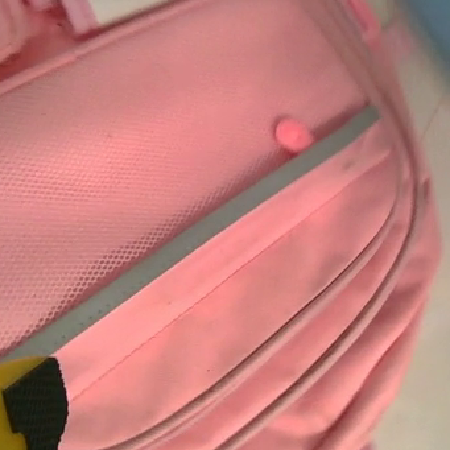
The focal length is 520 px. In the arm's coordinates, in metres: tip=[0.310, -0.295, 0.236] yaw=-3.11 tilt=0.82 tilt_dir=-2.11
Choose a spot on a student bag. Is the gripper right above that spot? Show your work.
Student bag: pixel (161, 217)
Going straight down, the gripper lands at: (128, 341)
Gap right in the picture: about 0.013 m
Gap up in the picture: about 0.049 m
Picture right, in the arm's axes = (cos(yaw), sin(yaw)) = (cos(-3.11), sin(-3.11)) = (-1.000, -0.032)
Picture up, in the arm's axes = (-sin(yaw), cos(yaw)) = (0.032, -1.000)
Move = gap right * picture right + gap up * picture up = 0.013 * (-1.000, -0.032) + 0.049 * (0.032, -1.000) = (-0.011, -0.049) m
New position = tip + move = (0.310, -0.295) + (-0.011, -0.049) = (0.299, -0.344) m
Length of the move = sqrt((-0.011)^2 + (-0.049)^2) = 0.050 m
Lined up (within 0.02 m)? 0.050 >= 0.02, so no
